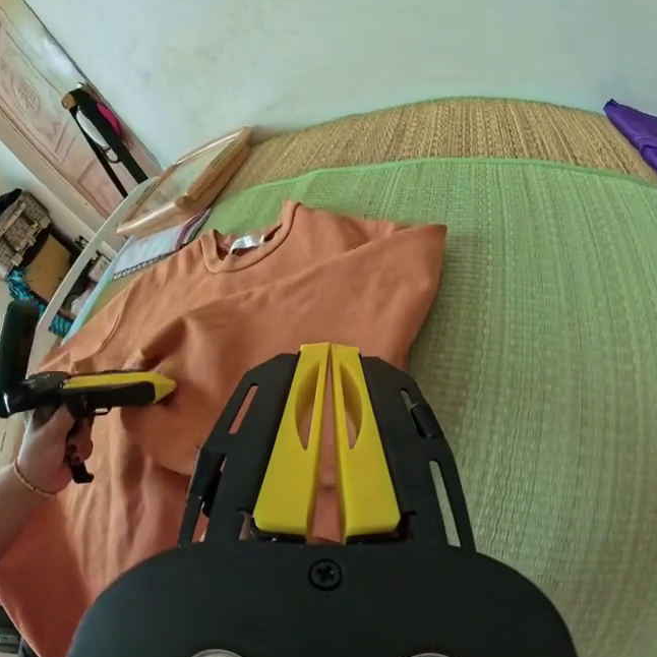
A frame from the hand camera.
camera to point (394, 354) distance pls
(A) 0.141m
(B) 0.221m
(B)
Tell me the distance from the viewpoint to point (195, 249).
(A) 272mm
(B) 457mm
(B)
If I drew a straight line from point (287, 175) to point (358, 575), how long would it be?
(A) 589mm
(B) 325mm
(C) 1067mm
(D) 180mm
(A)
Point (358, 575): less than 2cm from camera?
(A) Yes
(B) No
(B)
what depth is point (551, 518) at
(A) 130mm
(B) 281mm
(A)
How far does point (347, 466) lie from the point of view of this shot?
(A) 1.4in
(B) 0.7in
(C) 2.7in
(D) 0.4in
(C)
